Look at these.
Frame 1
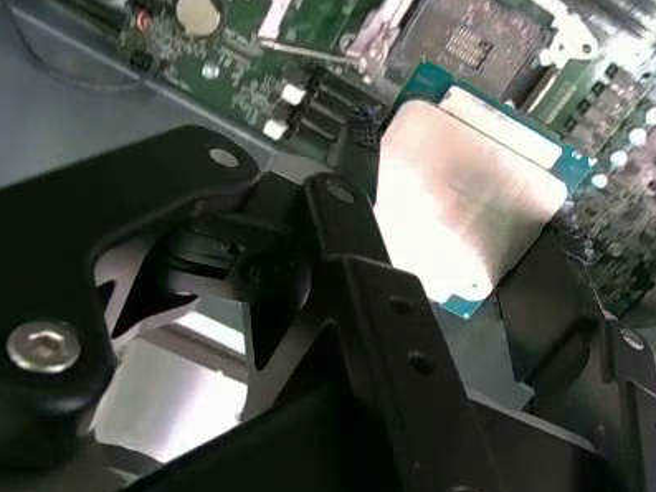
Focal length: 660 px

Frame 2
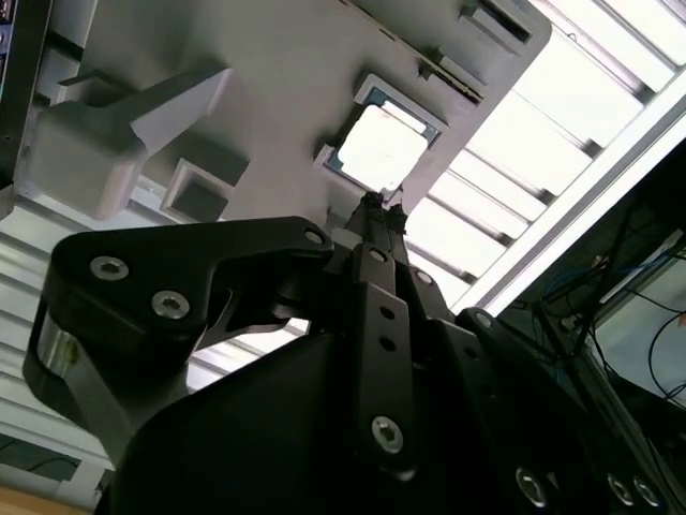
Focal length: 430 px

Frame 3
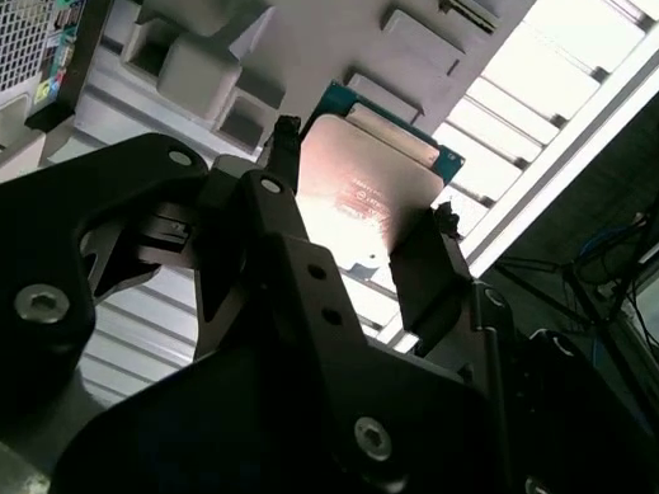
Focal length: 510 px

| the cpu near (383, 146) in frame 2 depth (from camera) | 251 mm. |
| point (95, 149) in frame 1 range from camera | 262 mm. |
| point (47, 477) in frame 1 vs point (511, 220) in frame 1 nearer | Point (47, 477) in frame 1. |
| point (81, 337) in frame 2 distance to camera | 72 mm. |
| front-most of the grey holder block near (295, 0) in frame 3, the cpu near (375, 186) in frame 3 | The cpu. |
